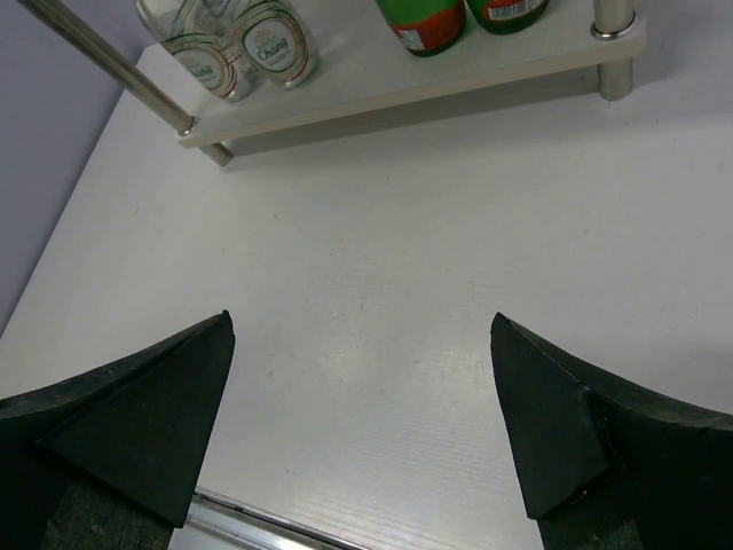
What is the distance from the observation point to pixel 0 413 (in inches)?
2.75

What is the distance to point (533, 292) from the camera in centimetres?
33.6

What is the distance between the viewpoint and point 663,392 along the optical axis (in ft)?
0.90

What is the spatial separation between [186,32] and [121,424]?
45.9 centimetres

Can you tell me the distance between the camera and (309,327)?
0.42 meters

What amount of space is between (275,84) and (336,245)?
187 millimetres

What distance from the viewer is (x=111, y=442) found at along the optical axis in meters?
0.08

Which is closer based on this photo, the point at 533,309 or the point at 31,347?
the point at 533,309

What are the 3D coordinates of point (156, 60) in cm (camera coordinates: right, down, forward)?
(-41.4, -40.1, 84.1)

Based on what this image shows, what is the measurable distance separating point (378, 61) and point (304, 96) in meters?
0.09

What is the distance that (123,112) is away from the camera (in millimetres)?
817

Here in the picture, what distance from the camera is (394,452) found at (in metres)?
0.34

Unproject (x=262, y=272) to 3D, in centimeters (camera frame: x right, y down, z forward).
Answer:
(-12.0, -0.1, 47.7)

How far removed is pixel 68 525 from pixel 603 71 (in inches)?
16.20

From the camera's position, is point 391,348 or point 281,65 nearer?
point 391,348

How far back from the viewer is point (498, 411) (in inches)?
12.34

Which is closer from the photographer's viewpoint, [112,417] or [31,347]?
[112,417]

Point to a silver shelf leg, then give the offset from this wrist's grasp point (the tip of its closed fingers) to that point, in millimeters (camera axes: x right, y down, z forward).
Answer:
(103, 62), offset (-272, -233, 304)
